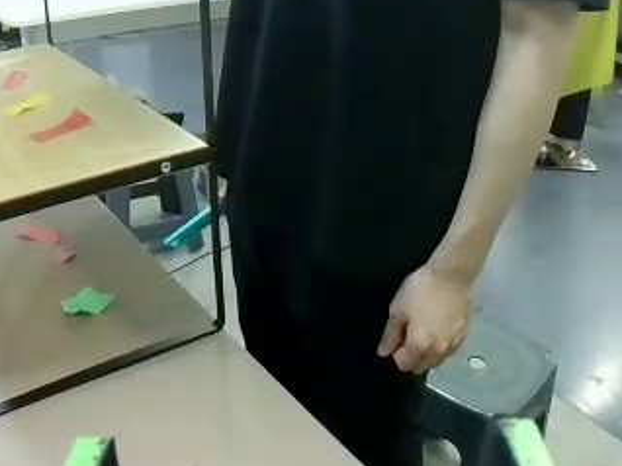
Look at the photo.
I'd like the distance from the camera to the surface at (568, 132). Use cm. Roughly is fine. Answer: approximately 317 centimetres
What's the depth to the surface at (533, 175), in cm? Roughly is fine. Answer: approximately 300 centimetres
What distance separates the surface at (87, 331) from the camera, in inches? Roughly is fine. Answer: approximately 22 inches
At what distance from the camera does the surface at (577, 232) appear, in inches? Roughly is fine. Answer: approximately 100 inches
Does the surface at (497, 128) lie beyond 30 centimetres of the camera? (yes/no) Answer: yes
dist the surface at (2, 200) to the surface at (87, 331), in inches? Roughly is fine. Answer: approximately 7 inches
